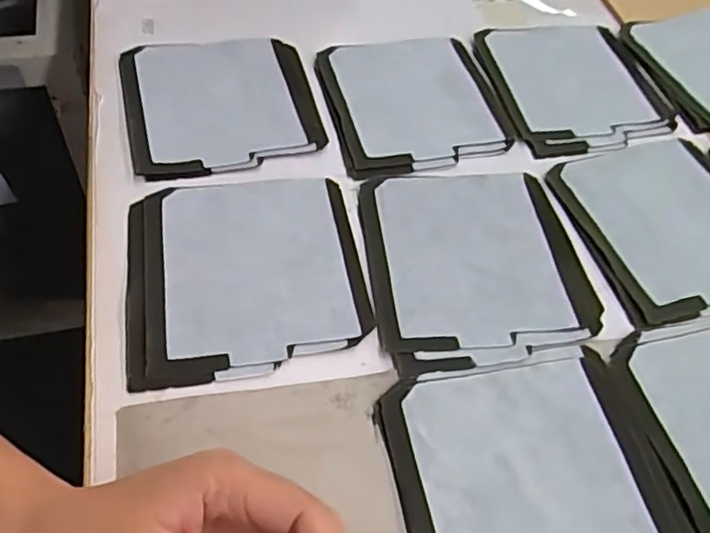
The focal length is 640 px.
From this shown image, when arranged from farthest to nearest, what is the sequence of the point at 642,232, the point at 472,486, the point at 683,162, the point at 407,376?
the point at 683,162
the point at 642,232
the point at 407,376
the point at 472,486

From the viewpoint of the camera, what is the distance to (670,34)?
56.5 cm

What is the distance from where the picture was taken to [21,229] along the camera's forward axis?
39.74 inches

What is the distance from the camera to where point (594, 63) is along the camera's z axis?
534mm

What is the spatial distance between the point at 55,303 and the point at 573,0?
84.2cm

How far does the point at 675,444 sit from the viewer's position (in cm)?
34.7

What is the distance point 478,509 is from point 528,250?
6.58 inches

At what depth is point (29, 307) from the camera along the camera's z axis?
0.997 metres

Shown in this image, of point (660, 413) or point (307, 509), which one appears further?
point (660, 413)

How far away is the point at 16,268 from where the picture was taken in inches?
41.93

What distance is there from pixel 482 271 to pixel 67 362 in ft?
2.687

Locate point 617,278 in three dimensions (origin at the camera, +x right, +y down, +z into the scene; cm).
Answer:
(16.5, 0.8, 40.9)

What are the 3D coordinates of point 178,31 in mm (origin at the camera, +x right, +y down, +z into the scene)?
(-141, -188, 510)

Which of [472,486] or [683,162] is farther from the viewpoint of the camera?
[683,162]

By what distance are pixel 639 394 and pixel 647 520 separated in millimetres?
70

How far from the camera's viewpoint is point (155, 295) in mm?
368

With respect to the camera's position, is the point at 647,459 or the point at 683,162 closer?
the point at 647,459

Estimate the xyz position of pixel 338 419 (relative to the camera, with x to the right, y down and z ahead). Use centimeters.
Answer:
(-0.9, 8.0, 33.9)

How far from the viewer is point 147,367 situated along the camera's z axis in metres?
0.339

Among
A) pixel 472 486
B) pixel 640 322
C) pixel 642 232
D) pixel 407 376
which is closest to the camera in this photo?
pixel 472 486

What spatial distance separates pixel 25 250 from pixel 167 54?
69.0 cm

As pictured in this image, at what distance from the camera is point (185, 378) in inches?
13.42

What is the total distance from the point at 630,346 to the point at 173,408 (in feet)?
0.854
